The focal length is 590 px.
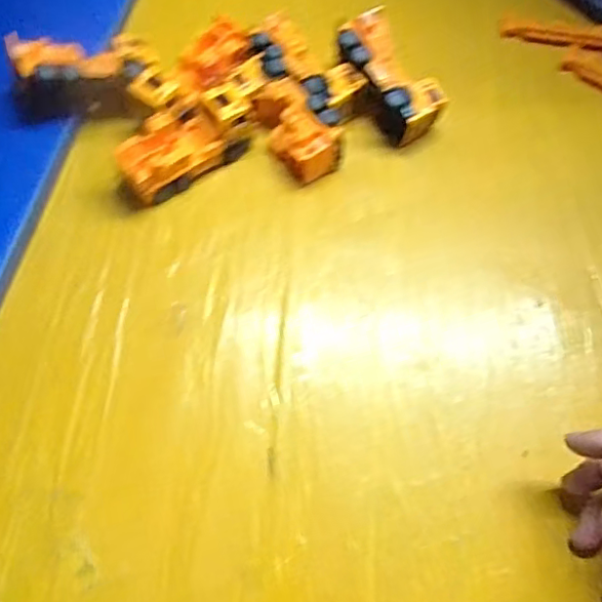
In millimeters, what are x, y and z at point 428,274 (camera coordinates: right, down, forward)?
(90, -19, 421)

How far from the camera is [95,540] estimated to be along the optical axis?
1.136 feet

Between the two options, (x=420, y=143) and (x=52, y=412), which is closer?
(x=52, y=412)

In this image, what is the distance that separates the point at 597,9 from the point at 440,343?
1.152 ft

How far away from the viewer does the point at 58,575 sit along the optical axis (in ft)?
1.104

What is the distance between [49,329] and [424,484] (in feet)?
0.863

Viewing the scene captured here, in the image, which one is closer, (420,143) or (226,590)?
(226,590)

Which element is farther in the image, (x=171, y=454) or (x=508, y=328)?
(x=508, y=328)

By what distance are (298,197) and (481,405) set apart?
0.197 meters

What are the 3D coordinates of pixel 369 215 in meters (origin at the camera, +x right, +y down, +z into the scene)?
(0.051, -0.064, 0.444)

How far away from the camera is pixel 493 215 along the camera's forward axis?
0.446m

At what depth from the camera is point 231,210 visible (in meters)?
0.436

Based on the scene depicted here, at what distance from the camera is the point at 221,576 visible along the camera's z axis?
33.9 cm

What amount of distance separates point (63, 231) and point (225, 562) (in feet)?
0.833

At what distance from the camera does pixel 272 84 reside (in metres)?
0.449

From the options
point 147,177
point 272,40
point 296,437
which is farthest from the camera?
point 272,40

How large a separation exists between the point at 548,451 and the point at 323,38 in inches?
15.51

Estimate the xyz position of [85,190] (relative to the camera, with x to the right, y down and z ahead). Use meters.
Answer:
(-0.160, -0.082, 0.443)

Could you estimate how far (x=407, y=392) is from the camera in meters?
0.384

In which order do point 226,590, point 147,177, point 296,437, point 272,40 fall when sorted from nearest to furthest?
1. point 226,590
2. point 296,437
3. point 147,177
4. point 272,40

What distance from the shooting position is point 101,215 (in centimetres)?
43.7

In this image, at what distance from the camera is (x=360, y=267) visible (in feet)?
1.385

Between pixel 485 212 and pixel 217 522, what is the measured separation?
289 millimetres
